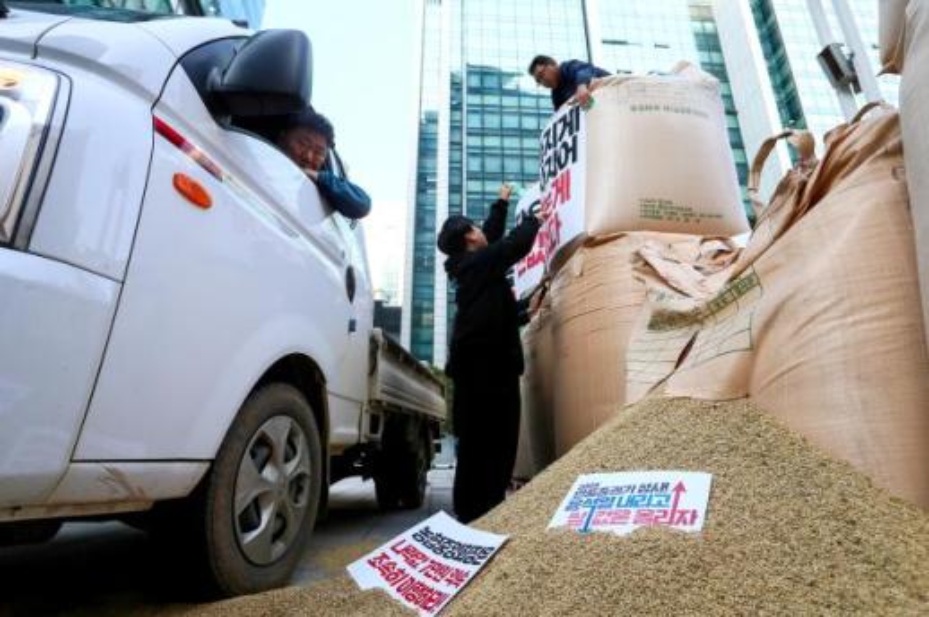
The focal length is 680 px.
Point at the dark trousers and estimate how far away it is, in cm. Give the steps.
Position in the image: (485, 440)
Opposite edges: (476, 517), (494, 375)
Size in pixels = √((494 − 476)² + (517 − 375)²) = 143 px
Physical size ≈ 73.5 cm
Distance = focal length × physical size ÷ size in pixels = 680 × 73.5 ÷ 143 = 349.5 cm
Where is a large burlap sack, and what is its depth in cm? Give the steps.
Position in the image: (607, 323)
Opposite edges: (555, 449), (653, 234)
Size in pixels = √((653 − 555)² + (449 − 234)²) = 236 px
Physical size ≈ 112.2 cm
Distance = focal length × physical size ÷ size in pixels = 680 × 112.2 ÷ 236 = 323.3 cm
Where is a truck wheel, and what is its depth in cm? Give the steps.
Position in the image: (260, 494)
Opposite edges: (235, 594), (289, 386)
Size in pixels = √((289 − 235)² + (594 − 386)²) = 215 px
Physical size ≈ 71.2 cm
Distance = focal length × physical size ÷ size in pixels = 680 × 71.2 ÷ 215 = 225.2 cm
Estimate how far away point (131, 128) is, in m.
1.84
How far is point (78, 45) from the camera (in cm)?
186.0
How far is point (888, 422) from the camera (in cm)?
169.1
